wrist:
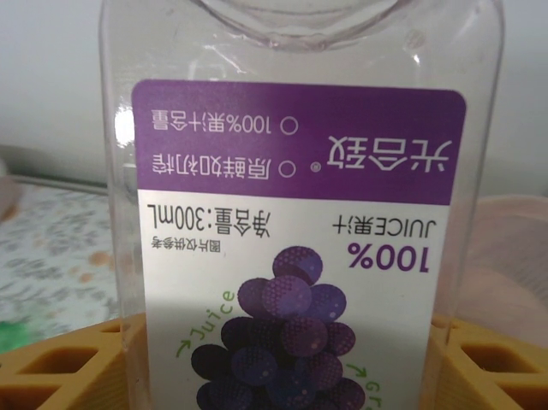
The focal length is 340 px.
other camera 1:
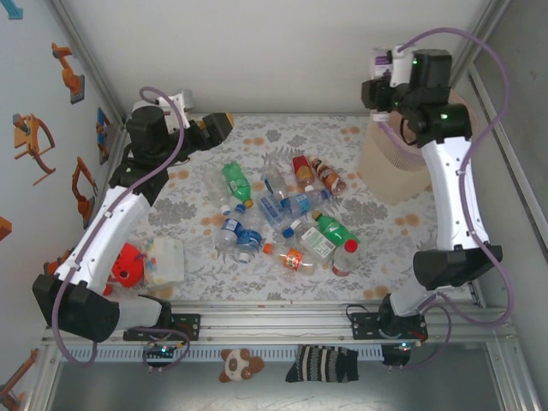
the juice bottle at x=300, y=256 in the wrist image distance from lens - 59 mm.
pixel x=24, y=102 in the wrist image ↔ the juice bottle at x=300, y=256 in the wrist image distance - 712 mm.
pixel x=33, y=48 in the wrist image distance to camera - 491 mm.
